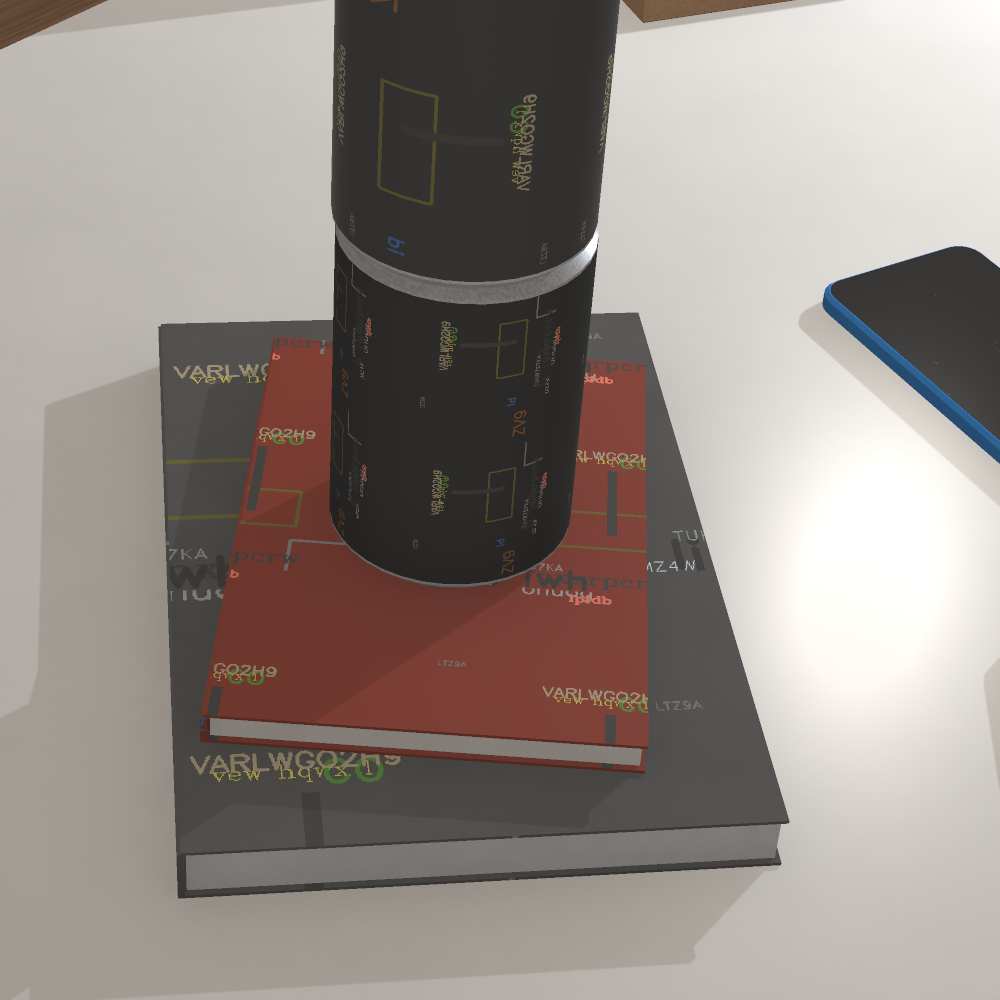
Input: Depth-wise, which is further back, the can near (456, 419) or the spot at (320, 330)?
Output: The spot at (320, 330).
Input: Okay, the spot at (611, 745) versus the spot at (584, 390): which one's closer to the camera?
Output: The spot at (611, 745).
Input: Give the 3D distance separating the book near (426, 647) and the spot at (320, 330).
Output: 17.6 cm.
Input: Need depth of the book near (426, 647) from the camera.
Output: 70.8 cm.
